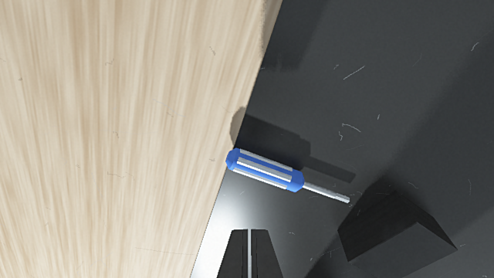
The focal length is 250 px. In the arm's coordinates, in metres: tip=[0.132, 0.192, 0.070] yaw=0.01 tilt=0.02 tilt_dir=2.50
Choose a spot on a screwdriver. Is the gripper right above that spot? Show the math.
Screwdriver: at (273, 173)
Where the gripper would land: (250, 179)
Error right in the picture ≈ 0.012 m
Error up in the picture ≈ 0.015 m
Picture right, in the arm's axes = (cos(yaw), sin(yaw)) = (cos(0.01), sin(0.01)) = (1.000, 0.010)
Picture up, in the arm's axes = (-sin(yaw), cos(yaw)) = (-0.010, 1.000)
Move = error right × picture right + error up × picture up = 0.012 × (1.000, 0.010) + 0.015 × (-0.010, 1.000) = (0.012, 0.015) m
New position = tip + move = (0.132, 0.192) + (0.012, 0.015) = (0.144, 0.207) m
Distance to move = √(0.012² + 0.015²) = 0.019 m
Lined up (within 0.02 m)? 0.019 < 0.02, so yes
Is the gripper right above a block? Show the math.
Block: at (394, 239)
Where the gripper would land: (250, 179)
Error right in the picture ≈ 0.083 m
Error up in the picture ≈ -0.022 m
Picture right, in the arm's axes = (cos(yaw), sin(yaw)) = (cos(0.01), sin(0.01)) = (1.000, 0.010)
Picture up, in the arm's axes = (-sin(yaw), cos(yaw)) = (-0.010, 1.000)
Move = error right × picture right + error up × picture up = 0.083 × (1.000, 0.010) + (-0.022) × (-0.010, 1.000) = (0.083, -0.021) m
New position = tip + move = (0.132, 0.192) + (0.083, -0.021) = (0.215, 0.171) m
Distance to move = √(0.083² + (-0.021)²) = 0.086 m
Lined up (within 0.02 m)? 0.086 ≥ 0.02, so no
